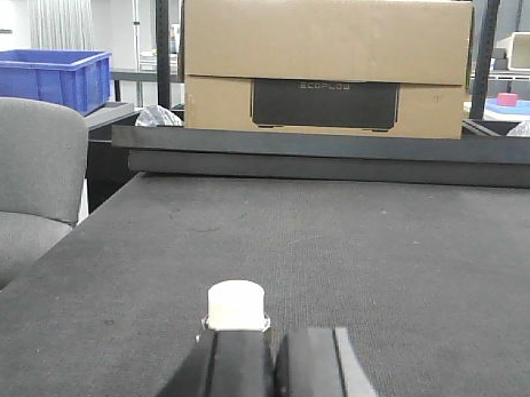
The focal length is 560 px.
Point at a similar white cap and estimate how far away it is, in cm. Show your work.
Position in the image: (235, 304)
Endpoints: (208, 304), (264, 306)
Size in pixels = √((264 - 208)² + (306 - 304)²) = 56 px
Actual size ≈ 3.9 cm
Distance = focal length × actual size / size in pixels = 560 × 3.9 / 56 = 39.0 cm
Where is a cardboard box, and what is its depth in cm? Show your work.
Position in the image: (323, 64)
Endpoints: (185, 61), (466, 71)
Size in pixels = √((466 - 185)² + (71 - 61)²) = 281 px
Actual size ≈ 48.0 cm
Distance = focal length × actual size / size in pixels = 560 × 48.0 / 281 = 95.7 cm
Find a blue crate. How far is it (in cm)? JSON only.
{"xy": [37, 76], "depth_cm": 161.0}
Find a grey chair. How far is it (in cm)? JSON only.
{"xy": [13, 184], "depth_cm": 140.5}
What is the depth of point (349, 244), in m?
0.640
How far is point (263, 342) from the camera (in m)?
0.099
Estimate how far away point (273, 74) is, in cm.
100.1
